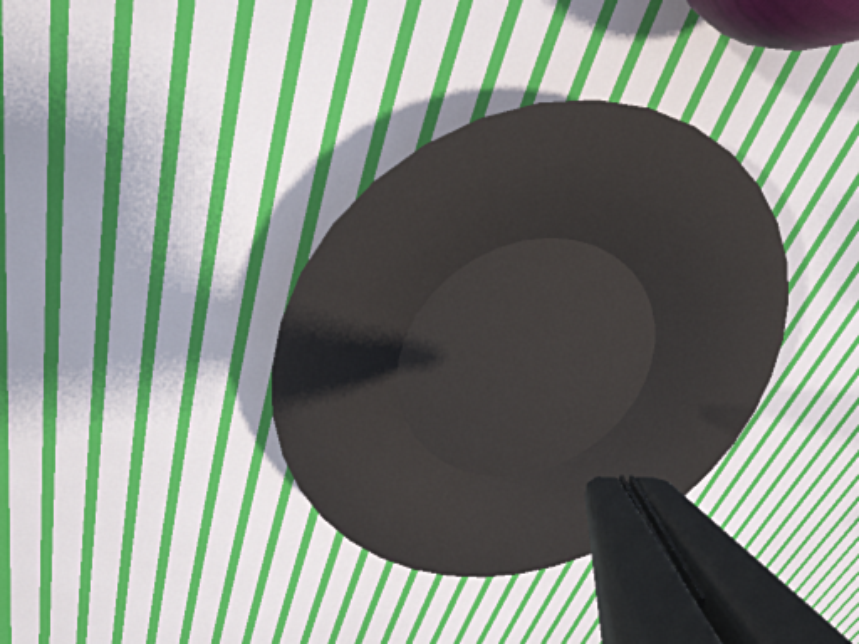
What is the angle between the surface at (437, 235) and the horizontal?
~20°.
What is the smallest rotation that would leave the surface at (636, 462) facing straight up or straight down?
~22°.
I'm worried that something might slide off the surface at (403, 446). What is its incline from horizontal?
~30°.
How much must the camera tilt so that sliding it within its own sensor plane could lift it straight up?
~64°.
